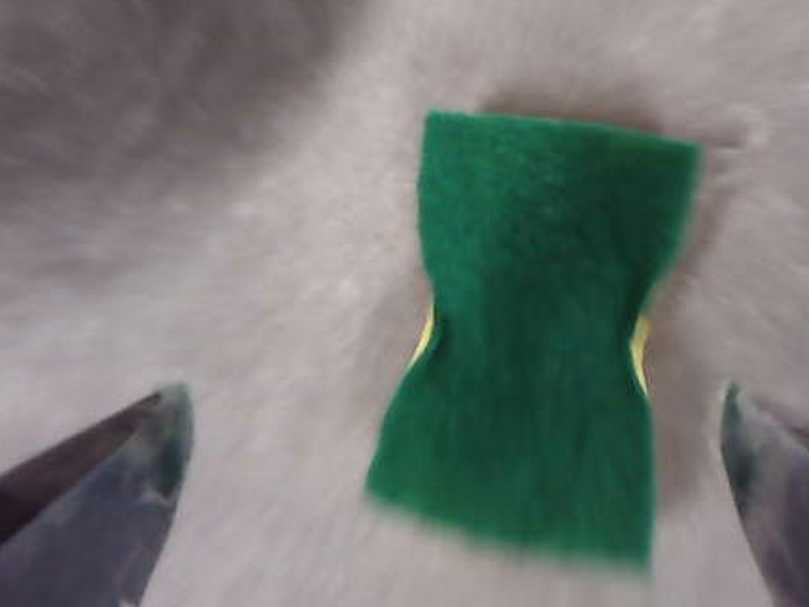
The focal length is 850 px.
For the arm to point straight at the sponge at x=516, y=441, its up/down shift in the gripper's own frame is 4.1 centimeters down.
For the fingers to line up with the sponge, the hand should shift 1.3 centimeters right.
